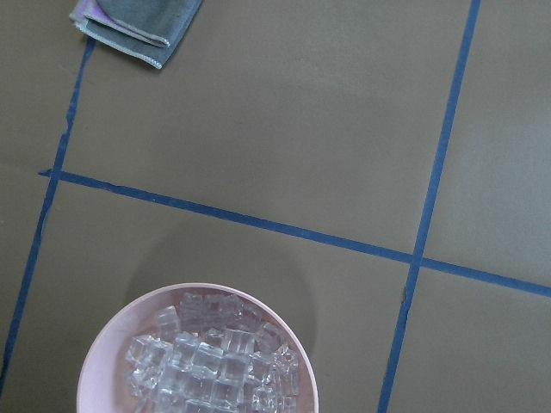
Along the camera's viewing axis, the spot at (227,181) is 43.4cm out.
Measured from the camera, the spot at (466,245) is 42.3cm away.
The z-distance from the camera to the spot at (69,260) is 43.5cm.
